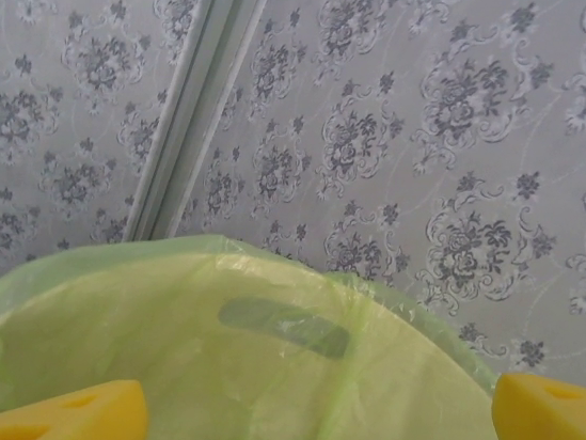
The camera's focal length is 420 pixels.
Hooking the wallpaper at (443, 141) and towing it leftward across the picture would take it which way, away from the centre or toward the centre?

toward the centre

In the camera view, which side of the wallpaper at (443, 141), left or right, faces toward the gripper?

left

